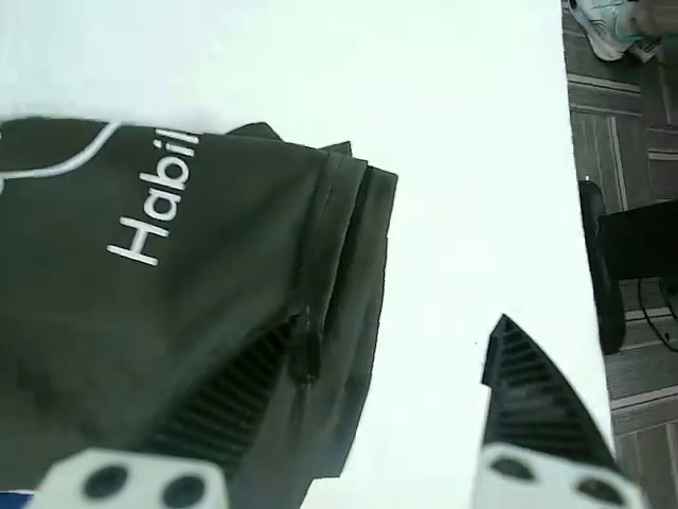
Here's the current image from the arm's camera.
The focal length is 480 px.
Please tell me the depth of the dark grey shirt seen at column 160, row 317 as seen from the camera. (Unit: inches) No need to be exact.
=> 9
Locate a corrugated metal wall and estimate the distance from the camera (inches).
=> Not in frame
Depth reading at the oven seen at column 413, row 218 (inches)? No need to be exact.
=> Not in frame
